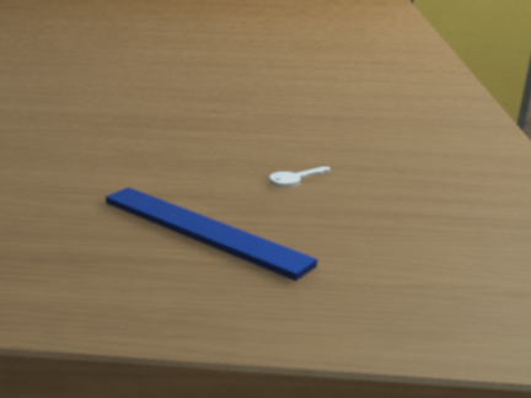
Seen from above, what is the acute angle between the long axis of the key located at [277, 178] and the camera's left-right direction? 34°.
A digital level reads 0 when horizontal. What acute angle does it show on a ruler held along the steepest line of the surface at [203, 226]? 0°.
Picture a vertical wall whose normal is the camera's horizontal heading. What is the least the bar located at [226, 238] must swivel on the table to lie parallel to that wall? 37°.
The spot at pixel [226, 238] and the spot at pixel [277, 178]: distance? 100 millimetres.
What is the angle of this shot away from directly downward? 66°.
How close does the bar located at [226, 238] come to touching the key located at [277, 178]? 74 millimetres.
